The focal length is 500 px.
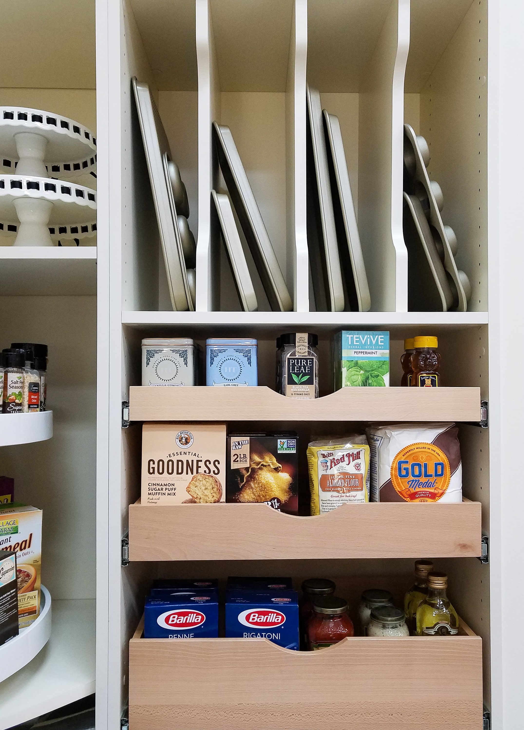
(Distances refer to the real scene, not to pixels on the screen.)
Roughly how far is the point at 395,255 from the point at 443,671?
744mm

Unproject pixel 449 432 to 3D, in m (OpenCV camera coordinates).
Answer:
(0.35, 0.13, 0.94)

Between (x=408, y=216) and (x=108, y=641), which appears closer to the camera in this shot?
(x=108, y=641)

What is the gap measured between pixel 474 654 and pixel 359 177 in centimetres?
103

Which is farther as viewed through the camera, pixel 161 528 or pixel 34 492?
pixel 34 492

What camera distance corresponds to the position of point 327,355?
1.23 meters

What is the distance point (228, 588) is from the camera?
3.22ft

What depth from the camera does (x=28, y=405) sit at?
932 millimetres

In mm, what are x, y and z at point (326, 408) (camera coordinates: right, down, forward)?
(116, 78, 898)

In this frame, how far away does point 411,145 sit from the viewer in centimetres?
99

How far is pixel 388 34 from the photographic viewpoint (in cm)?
98

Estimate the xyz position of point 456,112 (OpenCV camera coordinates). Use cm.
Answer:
(41, -53, 106)

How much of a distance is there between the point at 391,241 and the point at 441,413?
33 cm

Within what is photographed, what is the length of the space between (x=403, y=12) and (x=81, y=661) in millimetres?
1332

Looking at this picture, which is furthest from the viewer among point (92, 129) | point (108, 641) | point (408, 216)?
point (92, 129)

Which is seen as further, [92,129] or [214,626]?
[92,129]

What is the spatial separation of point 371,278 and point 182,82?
2.16 ft

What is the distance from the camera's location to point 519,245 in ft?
2.96

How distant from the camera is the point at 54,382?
1.23 m

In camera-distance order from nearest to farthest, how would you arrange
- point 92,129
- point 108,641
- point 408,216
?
point 108,641
point 408,216
point 92,129

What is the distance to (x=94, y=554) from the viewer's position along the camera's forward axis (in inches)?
47.5

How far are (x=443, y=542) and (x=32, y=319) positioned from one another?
1037mm

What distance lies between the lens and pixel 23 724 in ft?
3.34
